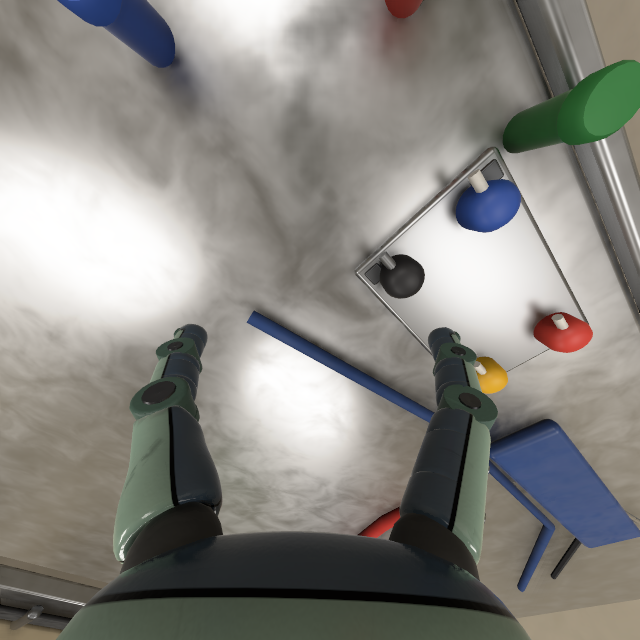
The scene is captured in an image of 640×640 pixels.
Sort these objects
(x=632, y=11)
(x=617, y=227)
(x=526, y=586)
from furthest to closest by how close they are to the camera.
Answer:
(x=632, y=11), (x=526, y=586), (x=617, y=227)

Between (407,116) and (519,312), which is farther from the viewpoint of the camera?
(519,312)

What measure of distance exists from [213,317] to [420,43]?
0.28 metres

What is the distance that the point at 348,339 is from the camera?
0.26m

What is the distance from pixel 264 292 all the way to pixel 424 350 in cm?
19.4

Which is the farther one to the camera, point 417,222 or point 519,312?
point 519,312

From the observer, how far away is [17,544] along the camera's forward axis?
57.6 centimetres

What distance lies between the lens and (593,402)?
11.82 inches

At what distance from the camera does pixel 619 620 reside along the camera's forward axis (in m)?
1.61

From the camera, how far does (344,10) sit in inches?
5.67

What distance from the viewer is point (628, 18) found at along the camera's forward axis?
68.2 centimetres

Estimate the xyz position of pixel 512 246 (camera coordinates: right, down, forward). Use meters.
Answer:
(0.170, -0.065, 0.200)

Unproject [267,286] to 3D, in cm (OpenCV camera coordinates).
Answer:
(-5.4, -3.4, 23.3)

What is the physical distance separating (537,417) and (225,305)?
0.44 m

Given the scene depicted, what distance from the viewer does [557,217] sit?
0.20 m

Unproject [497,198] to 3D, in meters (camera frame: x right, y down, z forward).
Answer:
(0.124, -0.085, 0.158)

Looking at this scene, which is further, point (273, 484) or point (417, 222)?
point (273, 484)

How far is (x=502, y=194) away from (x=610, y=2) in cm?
123.0

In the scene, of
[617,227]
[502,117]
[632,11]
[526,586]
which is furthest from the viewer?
[632,11]

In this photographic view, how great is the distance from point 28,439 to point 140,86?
0.54m

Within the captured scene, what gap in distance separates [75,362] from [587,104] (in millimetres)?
505

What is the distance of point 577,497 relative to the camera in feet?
1.22

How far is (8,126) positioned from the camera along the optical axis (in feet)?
0.58
